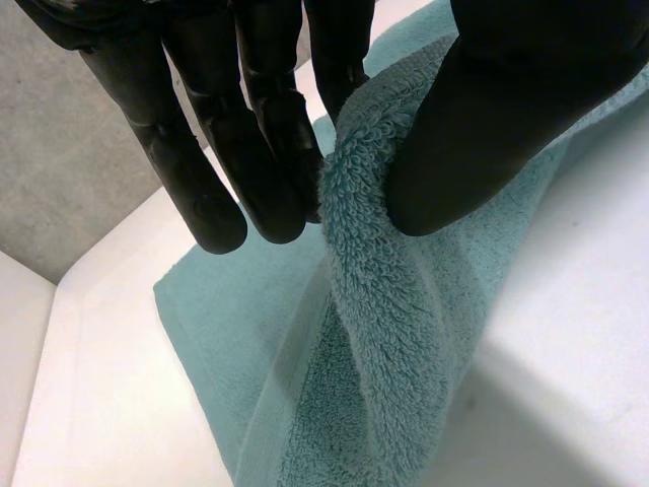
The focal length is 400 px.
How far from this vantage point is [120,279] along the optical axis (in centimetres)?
47.2

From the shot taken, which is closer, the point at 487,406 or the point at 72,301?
the point at 487,406

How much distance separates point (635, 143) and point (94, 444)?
0.392 meters

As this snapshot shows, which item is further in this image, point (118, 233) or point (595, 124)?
point (118, 233)

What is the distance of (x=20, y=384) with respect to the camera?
1.349ft

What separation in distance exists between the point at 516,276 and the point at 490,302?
20 mm

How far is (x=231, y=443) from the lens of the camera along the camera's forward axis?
8.52 inches

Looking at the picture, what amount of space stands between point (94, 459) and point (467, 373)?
266 mm

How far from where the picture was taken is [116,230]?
24.35 inches

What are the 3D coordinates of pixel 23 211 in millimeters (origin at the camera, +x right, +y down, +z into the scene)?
(-440, -52, 575)

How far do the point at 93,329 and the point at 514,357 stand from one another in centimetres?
42.0

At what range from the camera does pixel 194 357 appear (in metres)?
0.286

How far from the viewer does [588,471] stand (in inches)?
5.09

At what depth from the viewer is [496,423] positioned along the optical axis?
153 mm

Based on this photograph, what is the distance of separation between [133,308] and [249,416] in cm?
23.6

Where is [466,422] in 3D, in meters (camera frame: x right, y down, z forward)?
(0.057, 0.070, 0.159)

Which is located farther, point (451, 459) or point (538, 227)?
point (538, 227)

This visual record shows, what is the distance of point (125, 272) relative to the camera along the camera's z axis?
47.9 cm

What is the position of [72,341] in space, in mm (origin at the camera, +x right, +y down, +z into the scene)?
(-279, 104, 435)

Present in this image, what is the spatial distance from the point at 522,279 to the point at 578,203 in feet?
0.165

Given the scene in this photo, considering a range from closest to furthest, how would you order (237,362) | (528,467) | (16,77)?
(528,467) → (237,362) → (16,77)

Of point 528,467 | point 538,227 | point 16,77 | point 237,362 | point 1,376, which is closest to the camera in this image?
point 528,467

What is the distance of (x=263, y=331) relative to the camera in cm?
26.2
